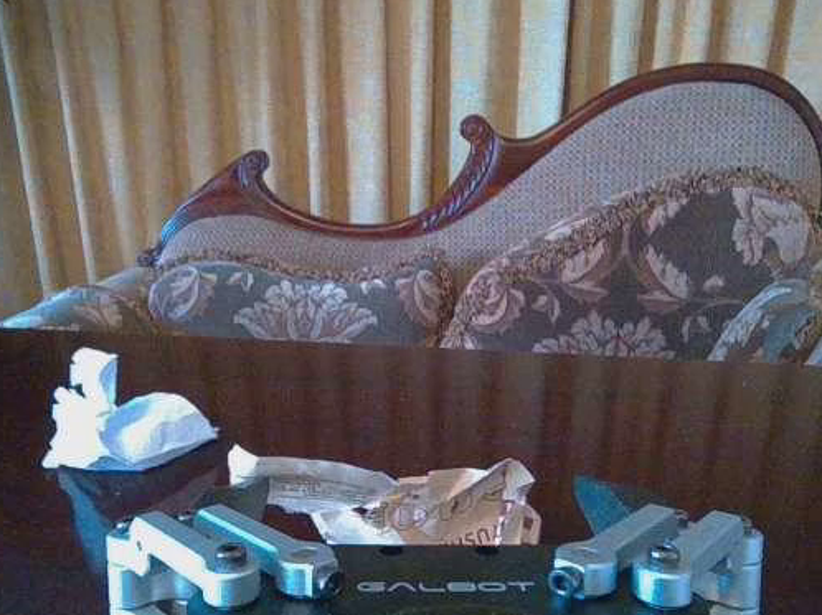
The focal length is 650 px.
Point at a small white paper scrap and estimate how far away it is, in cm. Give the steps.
Position in the image: (99, 436)
Edges: (54, 405), (216, 435)
Size in the image = sqrt((216 - 54)^2 + (435 - 405)^2) = 165 px
Real size ≈ 7.8 cm
Distance = focal length * real size / size in the image = 650 * 7.8 / 165 = 30.7 cm
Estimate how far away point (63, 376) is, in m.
0.44
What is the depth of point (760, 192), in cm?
124.0
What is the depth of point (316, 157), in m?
2.14
